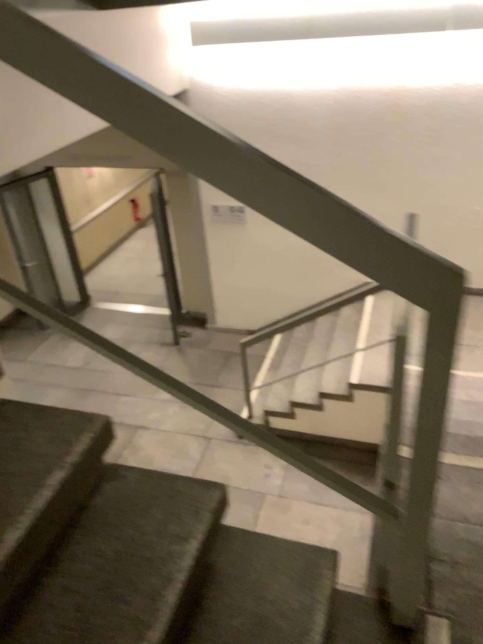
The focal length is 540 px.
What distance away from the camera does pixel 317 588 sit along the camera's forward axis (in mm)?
1255

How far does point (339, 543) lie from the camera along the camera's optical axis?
429 cm

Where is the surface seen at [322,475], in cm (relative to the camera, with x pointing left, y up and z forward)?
(-17, -34, 113)

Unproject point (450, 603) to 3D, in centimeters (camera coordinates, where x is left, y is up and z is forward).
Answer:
(-61, -85, 158)

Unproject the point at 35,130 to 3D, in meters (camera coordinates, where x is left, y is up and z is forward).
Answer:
(1.33, 1.20, 3.51)

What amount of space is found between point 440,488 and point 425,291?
131cm

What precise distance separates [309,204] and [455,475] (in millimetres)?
1495

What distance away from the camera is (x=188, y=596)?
1235 mm

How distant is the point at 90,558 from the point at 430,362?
2.69 ft

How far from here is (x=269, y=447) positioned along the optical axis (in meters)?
1.17

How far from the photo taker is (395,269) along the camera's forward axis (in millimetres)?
832

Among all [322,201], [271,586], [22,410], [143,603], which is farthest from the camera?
[22,410]

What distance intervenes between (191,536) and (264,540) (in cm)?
22

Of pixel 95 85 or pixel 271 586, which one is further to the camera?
pixel 271 586

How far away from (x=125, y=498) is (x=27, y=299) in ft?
1.75

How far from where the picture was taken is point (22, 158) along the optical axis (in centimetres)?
346

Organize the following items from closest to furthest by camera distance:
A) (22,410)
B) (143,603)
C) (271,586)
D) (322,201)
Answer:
1. (322,201)
2. (143,603)
3. (271,586)
4. (22,410)

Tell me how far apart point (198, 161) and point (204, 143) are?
0.03 metres

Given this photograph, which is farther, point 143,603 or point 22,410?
point 22,410

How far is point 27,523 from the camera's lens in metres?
1.08

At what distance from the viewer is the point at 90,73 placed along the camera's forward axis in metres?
0.83

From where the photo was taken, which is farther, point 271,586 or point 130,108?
point 271,586

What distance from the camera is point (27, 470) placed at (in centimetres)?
120
